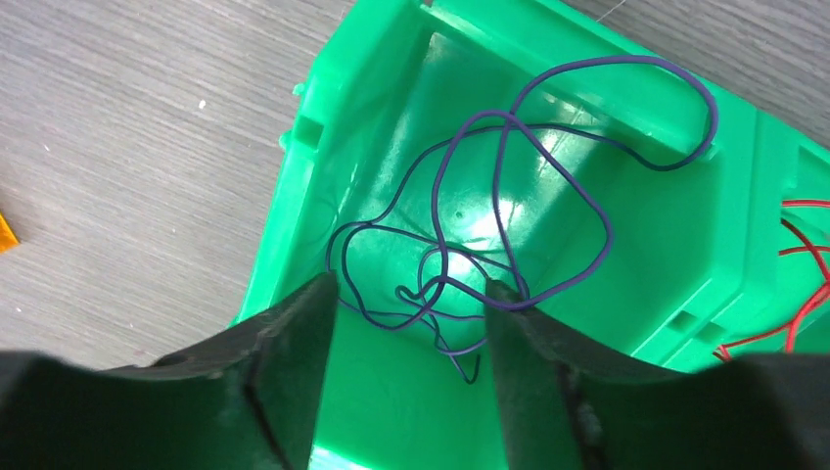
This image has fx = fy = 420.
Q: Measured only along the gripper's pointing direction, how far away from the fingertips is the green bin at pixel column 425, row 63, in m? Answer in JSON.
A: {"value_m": 0.078}
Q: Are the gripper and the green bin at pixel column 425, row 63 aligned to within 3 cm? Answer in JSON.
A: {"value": false}
